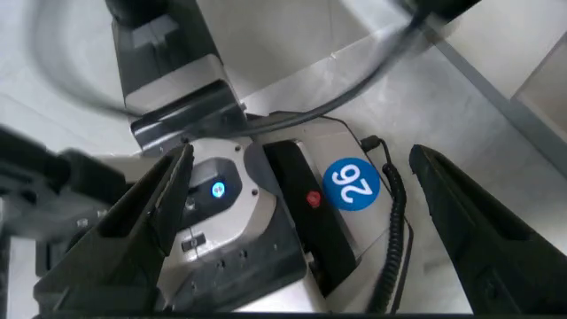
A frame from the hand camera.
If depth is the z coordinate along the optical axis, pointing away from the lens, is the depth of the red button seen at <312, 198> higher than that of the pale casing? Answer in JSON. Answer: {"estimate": "yes"}
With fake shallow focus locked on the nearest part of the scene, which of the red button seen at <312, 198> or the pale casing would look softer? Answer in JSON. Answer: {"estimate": "the red button"}
